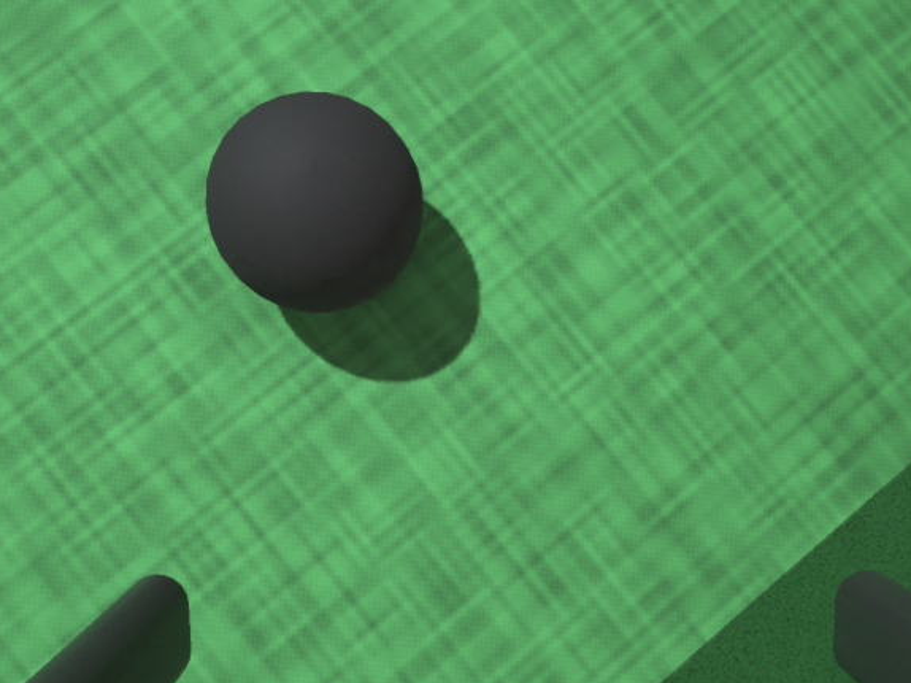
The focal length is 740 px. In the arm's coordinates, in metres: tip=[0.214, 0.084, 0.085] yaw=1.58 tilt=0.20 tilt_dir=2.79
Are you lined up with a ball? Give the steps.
Ball: at (315, 202)
Spot straight below the gripper: (449, 531)
Offset right in the image ≈ -0.039 m
Offset up in the image ≈ 0.095 m
Image right, in the arm's axes = (cos(yaw), sin(yaw)) = (cos(1.58), sin(1.58)) = (-0.009, 1.000)
Image up, in the arm's axes = (-sin(yaw), cos(yaw)) = (-1.000, -0.009)
Move = offset right · image right + offset up · image up = -0.039 · (-0.009, 1.000) + 0.095 · (-1.000, -0.009) = (-0.095, -0.040) m
New position = tip + move = (0.214, 0.084) + (-0.095, -0.040) = (0.119, 0.044) m
Distance to move = √((-0.095)² + (-0.040)²) = 0.103 m
Lined up (within 0.02 m)? 0.103 ≥ 0.02, so no
